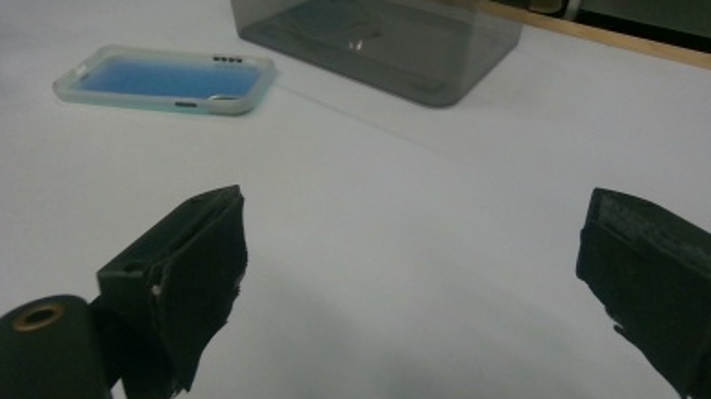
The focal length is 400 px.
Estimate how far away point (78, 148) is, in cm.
24.8
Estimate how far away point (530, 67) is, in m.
0.341
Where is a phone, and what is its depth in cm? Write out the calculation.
Pixel: (130, 78)
Edge pixels: (70, 72), (265, 88)
Span in the image = sqrt((265 - 70)^2 + (88 - 72)^2) = 196 px
Real span ≈ 15.7 cm
Depth = focal length * real span / span in the image = 400 * 15.7 / 196 = 32.0 cm
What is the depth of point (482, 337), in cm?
16.5
